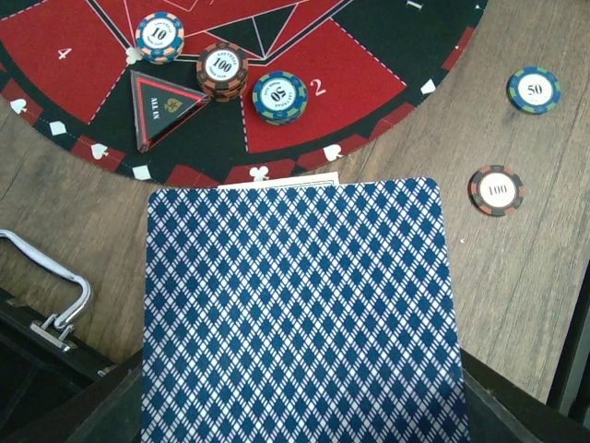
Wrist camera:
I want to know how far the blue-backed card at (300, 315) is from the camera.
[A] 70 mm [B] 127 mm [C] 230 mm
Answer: A
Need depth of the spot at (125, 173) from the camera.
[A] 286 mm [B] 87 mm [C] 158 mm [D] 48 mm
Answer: A
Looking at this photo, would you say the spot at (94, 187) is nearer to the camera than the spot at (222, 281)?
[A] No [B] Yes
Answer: A
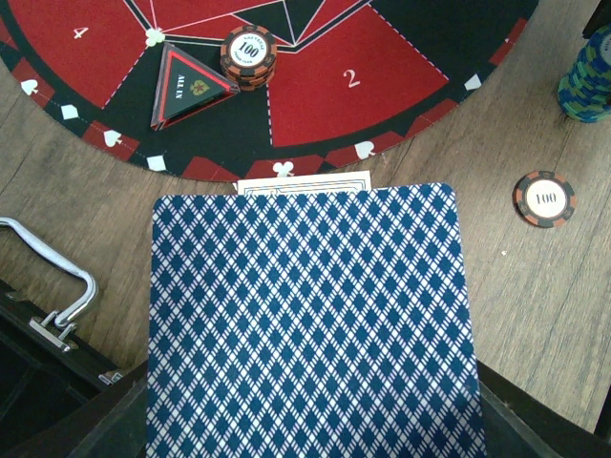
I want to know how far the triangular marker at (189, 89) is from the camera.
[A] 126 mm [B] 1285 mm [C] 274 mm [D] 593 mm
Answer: C
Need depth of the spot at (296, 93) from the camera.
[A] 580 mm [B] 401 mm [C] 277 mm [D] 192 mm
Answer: C
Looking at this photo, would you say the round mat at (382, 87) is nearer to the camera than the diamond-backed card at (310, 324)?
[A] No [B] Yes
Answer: A
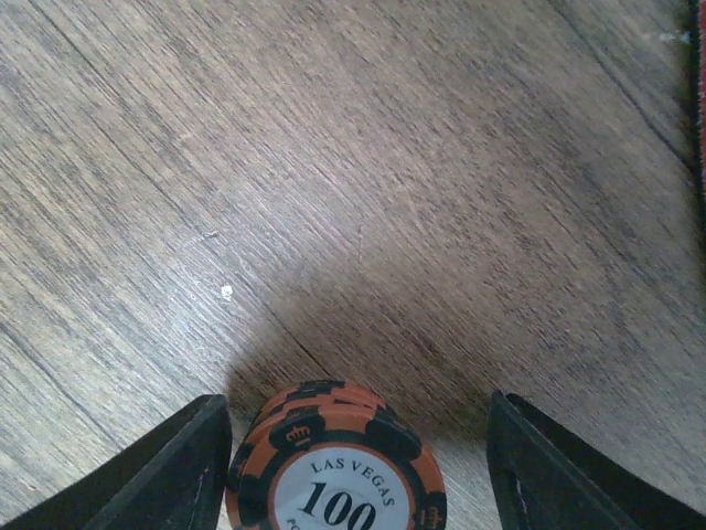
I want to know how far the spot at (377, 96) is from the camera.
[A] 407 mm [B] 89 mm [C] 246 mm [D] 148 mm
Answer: B
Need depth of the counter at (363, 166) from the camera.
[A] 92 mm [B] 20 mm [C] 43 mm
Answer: A
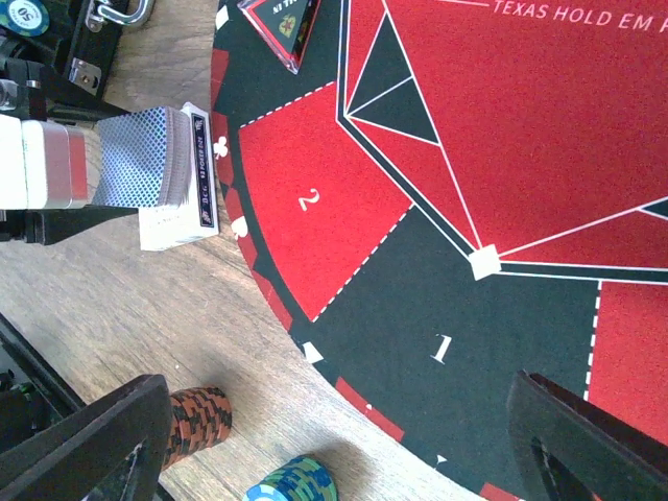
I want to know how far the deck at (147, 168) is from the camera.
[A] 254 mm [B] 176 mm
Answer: A
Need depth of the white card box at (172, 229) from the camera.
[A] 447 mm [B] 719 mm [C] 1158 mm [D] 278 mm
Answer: D
